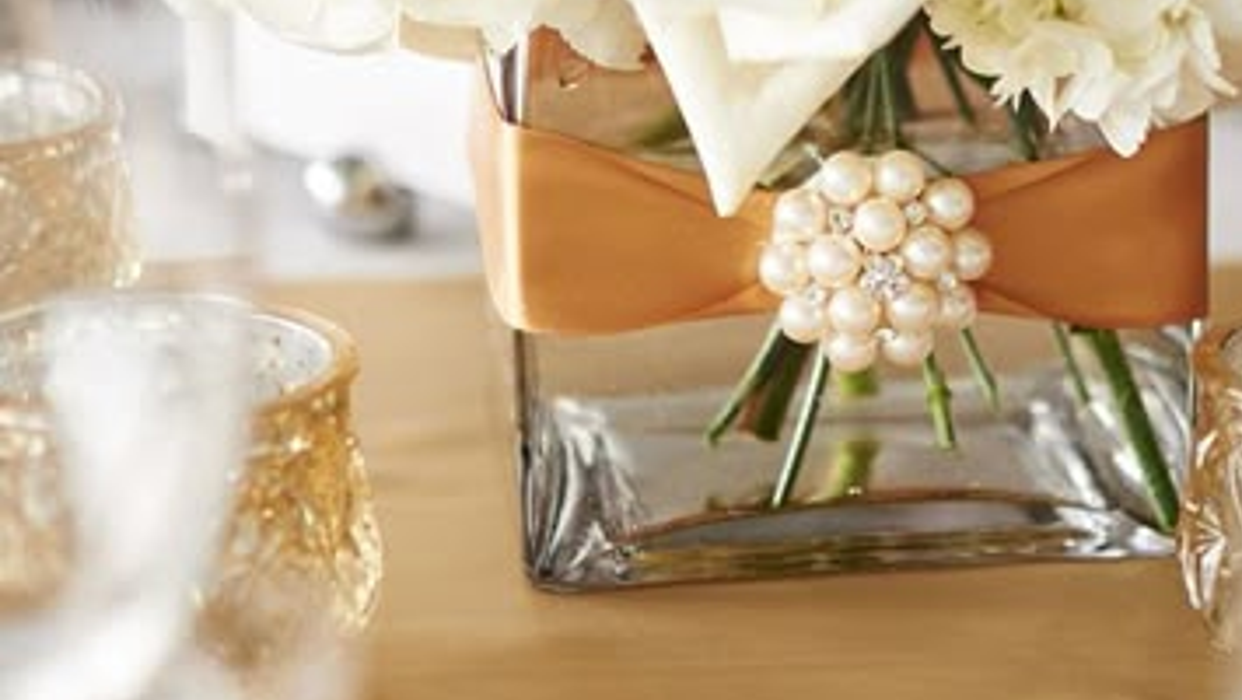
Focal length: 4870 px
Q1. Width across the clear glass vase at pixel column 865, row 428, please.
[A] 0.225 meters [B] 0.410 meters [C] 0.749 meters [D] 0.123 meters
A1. D

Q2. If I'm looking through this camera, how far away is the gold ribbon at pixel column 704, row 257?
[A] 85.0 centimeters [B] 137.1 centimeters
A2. A

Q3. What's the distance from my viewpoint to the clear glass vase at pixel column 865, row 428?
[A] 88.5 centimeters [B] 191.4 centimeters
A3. A

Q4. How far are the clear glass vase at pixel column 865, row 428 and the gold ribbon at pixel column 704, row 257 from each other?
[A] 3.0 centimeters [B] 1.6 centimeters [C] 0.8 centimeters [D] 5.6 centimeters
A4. D

